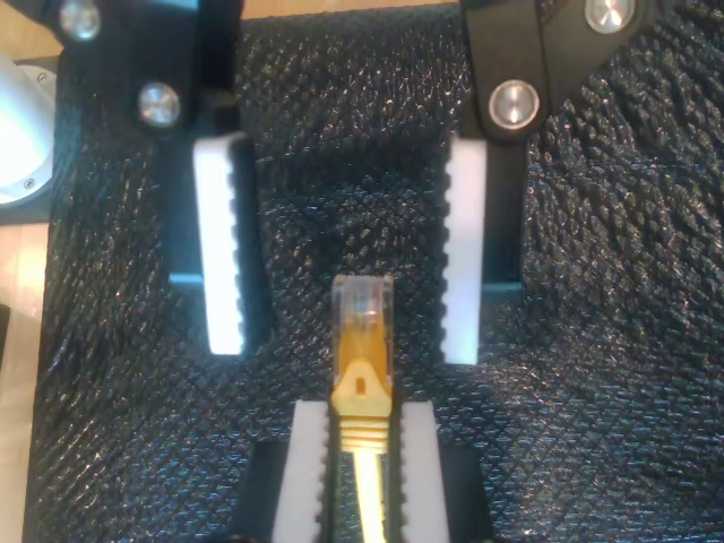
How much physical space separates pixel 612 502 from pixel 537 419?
2.28 inches

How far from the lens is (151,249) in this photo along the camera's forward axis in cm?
44.5

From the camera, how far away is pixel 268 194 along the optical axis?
1.443 ft

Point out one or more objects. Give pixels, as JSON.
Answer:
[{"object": "clear plug", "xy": [363, 300]}]

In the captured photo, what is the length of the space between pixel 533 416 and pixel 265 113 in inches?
9.92

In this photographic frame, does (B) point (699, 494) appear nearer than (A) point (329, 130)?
Yes

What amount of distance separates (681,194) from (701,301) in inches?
2.52

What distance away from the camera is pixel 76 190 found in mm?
459

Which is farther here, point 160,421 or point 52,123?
point 52,123

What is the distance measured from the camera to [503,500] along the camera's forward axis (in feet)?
1.274

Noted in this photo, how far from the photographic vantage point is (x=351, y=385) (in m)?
0.128

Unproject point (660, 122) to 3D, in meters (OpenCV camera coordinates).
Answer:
(0.174, -0.088, 0.417)

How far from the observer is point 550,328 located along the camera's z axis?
0.405m

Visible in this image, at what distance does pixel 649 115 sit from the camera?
0.418m

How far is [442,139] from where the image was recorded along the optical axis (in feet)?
1.416

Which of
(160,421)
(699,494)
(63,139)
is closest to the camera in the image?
(699,494)

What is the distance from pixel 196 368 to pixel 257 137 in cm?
15.2

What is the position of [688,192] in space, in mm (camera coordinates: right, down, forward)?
(186, -44, 407)
